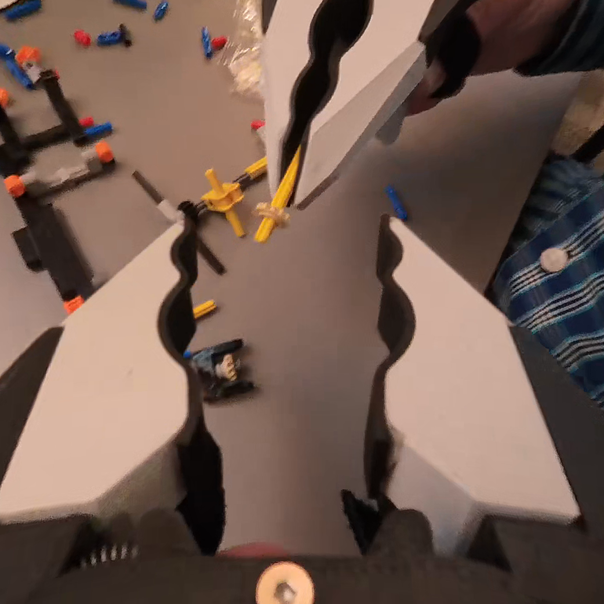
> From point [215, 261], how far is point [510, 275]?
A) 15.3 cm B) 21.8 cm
A) 15.3 cm
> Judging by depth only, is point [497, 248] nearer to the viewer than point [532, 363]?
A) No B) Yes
A) No
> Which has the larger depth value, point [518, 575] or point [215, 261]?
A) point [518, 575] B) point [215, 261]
B) point [215, 261]
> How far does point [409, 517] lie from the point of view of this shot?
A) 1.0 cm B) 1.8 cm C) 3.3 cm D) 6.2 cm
D) 6.2 cm
